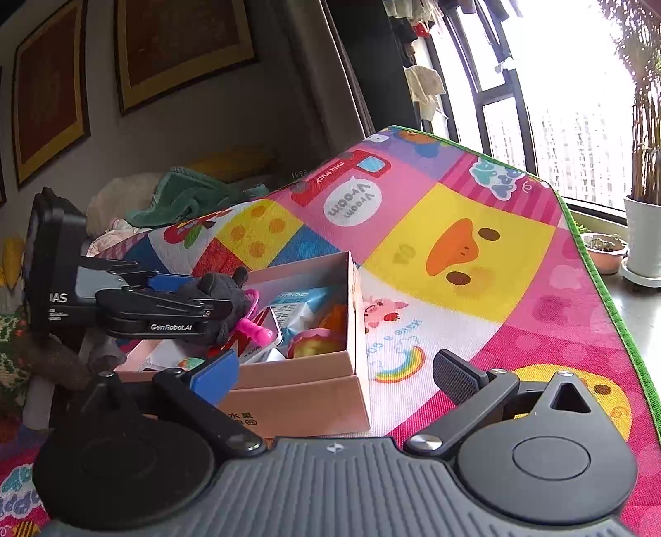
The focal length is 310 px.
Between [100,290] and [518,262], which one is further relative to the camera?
[518,262]

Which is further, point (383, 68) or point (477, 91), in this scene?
point (477, 91)

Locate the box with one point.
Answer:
(355, 330)

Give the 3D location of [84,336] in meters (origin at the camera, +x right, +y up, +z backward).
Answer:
(-0.181, -0.041, -0.166)

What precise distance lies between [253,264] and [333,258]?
0.13m

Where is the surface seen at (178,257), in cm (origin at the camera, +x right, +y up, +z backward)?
(-25.6, 3.6, -45.5)

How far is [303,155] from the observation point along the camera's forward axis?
100.9 cm

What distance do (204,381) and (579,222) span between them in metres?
2.29

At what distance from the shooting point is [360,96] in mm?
708

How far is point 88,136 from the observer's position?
1022 mm

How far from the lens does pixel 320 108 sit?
2.337 ft

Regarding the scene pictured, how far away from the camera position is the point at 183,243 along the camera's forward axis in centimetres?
45.7

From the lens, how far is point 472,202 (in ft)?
1.38

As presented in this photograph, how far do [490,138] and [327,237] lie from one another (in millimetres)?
2988

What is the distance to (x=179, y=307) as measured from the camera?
0.669 feet

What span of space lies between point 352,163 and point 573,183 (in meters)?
2.24

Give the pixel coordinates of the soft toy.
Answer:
[223, 289]

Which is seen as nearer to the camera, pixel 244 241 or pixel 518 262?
pixel 518 262

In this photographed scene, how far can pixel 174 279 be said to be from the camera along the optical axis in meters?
0.28
